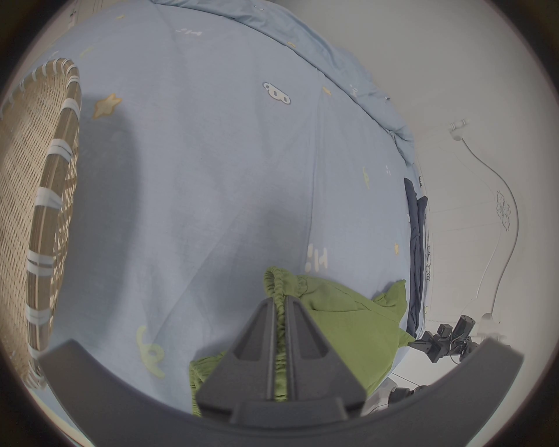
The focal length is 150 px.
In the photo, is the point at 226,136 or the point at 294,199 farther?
the point at 294,199

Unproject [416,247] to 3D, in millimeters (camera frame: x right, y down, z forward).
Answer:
(548, 96, 472)

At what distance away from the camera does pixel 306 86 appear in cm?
24.1

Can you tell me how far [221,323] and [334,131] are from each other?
34.0 centimetres

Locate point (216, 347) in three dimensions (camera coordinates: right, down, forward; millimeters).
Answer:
(-58, 113, 106)

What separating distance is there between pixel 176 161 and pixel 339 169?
0.233 m

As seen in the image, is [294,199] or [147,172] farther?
[294,199]

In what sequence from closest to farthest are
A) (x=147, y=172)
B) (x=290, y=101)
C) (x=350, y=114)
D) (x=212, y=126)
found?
(x=147, y=172) < (x=212, y=126) < (x=290, y=101) < (x=350, y=114)

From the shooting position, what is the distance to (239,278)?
5.09 inches

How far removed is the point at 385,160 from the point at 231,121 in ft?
1.617

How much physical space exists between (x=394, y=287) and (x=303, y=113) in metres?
0.390

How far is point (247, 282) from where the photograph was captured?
0.132m

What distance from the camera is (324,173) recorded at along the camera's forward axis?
21.3 centimetres

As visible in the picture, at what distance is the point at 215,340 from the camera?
107 mm

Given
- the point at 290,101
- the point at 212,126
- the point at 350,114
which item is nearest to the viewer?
the point at 212,126

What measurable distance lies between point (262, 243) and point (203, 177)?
82 mm

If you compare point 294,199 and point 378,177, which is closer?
point 294,199

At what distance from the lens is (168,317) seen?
9.2 cm

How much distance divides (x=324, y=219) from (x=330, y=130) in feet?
0.589

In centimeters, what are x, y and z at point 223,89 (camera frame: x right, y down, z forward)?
(-7.1, -16.9, 14.3)

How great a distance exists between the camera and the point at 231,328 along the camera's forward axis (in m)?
0.117

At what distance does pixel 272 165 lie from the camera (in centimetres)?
16.5

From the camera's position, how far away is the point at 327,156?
0.743 feet
